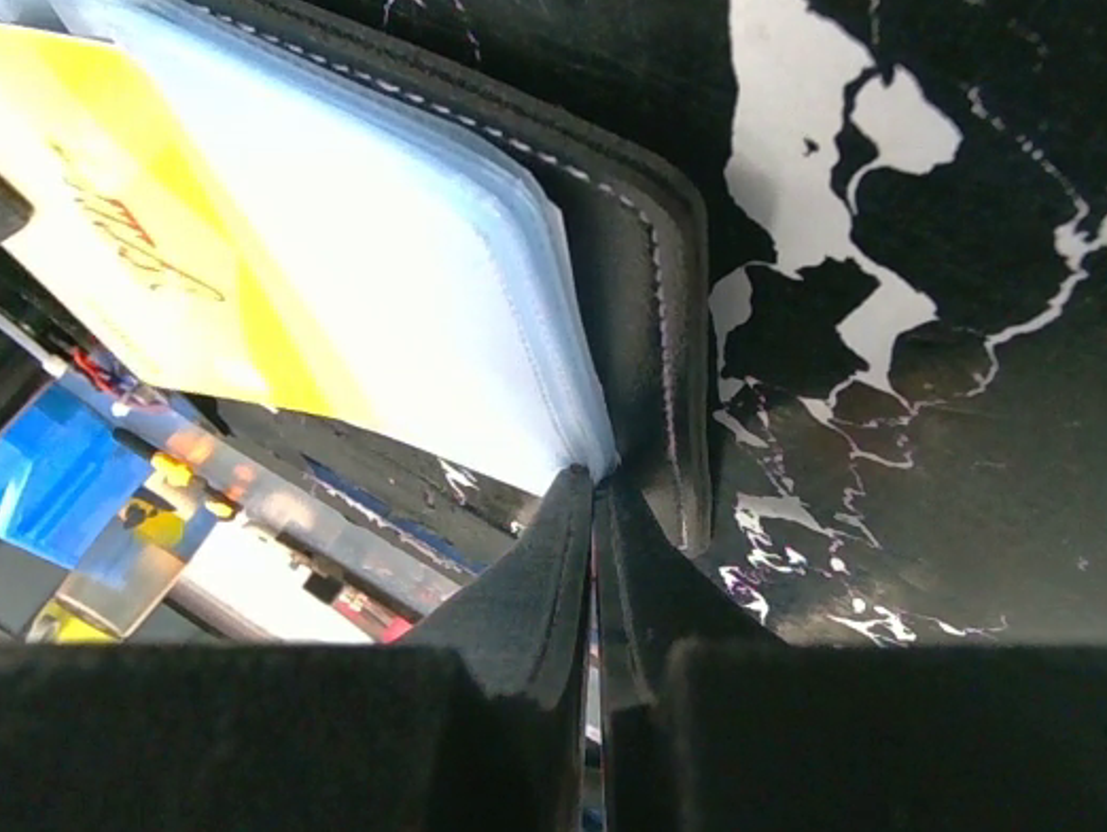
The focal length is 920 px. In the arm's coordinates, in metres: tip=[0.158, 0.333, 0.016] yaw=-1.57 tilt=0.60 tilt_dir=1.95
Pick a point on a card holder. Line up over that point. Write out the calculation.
Card holder: at (620, 194)
Where the gripper would land: (609, 456)
Gap right in the image ≈ 0.004 m
Gap up in the image ≈ 0.079 m
Image right, in the arm's axes = (cos(yaw), sin(yaw)) = (cos(-1.57), sin(-1.57)) = (0.001, -1.000)
Image up, in the arm's axes = (-sin(yaw), cos(yaw)) = (1.000, 0.001)
Move = gap right × image right + gap up × image up = 0.004 × (0.001, -1.000) + 0.079 × (1.000, 0.001) = (0.079, -0.004) m
Target = tip + move = (0.158, 0.333) + (0.079, -0.004) = (0.237, 0.329) m
Length of the move = √(0.079² + (-0.004)²) = 0.079 m
Lined up already (within 0.02 m)? 0.079 ≥ 0.02, so no
